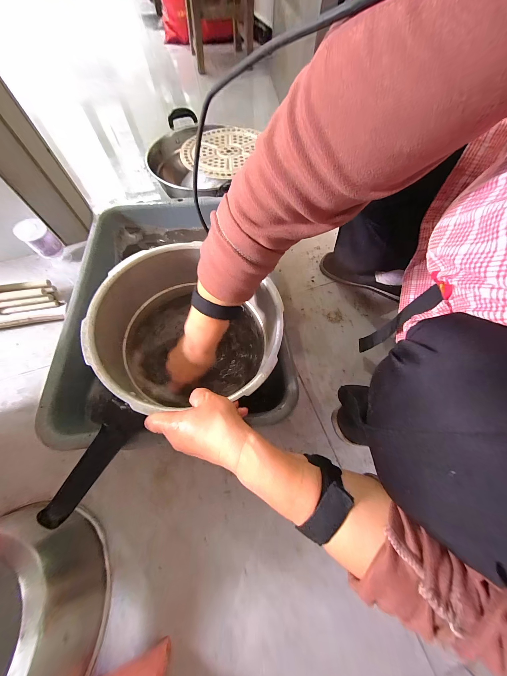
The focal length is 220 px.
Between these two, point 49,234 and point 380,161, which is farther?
point 49,234

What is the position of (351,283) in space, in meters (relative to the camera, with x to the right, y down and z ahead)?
(0.259, -0.144, 0.585)

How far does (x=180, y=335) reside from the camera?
18.52 inches

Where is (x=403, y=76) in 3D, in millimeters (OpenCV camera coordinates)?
(73, -127, 107)

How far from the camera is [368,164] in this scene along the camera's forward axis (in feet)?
0.47

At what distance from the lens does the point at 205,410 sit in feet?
0.79

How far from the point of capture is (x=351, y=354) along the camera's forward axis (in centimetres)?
50.9

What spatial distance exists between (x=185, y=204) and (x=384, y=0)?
48.6cm

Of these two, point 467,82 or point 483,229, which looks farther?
point 483,229

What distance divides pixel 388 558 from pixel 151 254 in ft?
1.46

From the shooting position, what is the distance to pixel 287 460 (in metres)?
0.21

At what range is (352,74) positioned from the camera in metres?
0.12

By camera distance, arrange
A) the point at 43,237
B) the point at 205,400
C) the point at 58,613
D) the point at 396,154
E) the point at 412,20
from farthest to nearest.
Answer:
the point at 43,237 > the point at 58,613 > the point at 205,400 > the point at 396,154 > the point at 412,20

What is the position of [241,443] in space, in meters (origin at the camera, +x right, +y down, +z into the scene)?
(-0.012, 0.103, 0.216)

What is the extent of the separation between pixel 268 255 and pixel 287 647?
1.693 ft

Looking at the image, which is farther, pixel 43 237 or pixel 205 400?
pixel 43 237

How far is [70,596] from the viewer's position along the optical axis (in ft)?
1.06

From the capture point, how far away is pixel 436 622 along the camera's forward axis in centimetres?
15.1

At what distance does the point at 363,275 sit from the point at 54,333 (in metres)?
0.74

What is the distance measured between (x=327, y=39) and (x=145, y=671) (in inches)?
25.64

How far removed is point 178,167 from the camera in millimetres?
669

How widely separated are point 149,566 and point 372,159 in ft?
1.82

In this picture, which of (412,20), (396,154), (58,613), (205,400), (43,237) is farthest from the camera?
(43,237)
